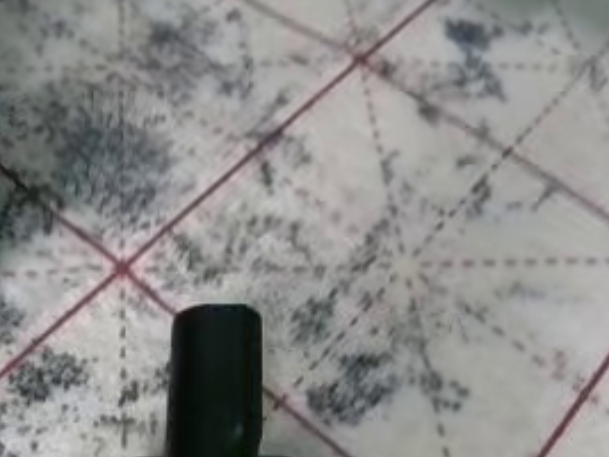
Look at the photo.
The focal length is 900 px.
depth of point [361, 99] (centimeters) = 26.4
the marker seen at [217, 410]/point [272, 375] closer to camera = marker seen at [217, 410]
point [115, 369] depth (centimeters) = 20.2
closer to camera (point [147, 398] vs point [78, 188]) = point [147, 398]
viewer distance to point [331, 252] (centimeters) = 23.1
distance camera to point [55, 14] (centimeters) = 26.8
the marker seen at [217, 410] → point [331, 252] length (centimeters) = 8.1
